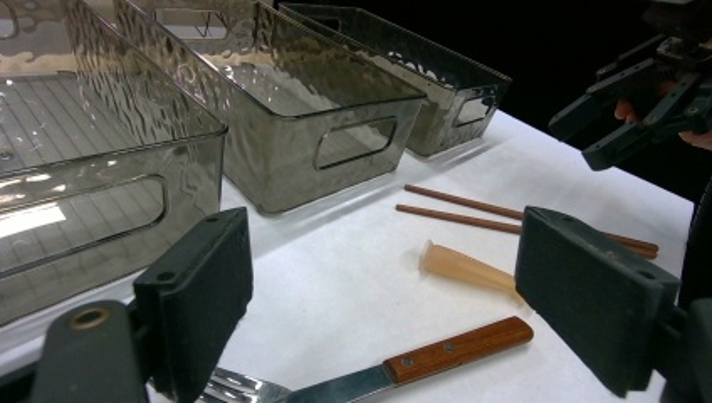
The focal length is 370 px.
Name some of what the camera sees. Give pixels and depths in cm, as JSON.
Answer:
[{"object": "wooden-handled knife", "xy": [457, 345], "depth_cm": 19.3}]

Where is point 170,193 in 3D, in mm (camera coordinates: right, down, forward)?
(-90, -4, 175)

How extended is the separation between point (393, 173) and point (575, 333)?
0.881 feet

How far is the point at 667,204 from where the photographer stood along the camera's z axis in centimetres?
45.7

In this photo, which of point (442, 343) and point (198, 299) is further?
point (442, 343)

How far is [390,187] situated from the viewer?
320 mm

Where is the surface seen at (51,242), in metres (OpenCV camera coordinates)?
(-0.135, 0.018, 0.160)

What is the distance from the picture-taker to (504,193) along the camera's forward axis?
1.200 feet

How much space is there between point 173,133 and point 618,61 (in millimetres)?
367

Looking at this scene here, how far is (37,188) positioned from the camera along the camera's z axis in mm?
129

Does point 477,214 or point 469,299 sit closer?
point 469,299

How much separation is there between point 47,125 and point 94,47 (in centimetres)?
7.0

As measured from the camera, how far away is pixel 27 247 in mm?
141

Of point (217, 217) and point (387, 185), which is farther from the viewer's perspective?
point (387, 185)

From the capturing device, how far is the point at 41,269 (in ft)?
0.489

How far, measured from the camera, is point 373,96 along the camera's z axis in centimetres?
34.3

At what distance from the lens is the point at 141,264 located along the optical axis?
7.39 inches

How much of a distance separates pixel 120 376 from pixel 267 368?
134 millimetres
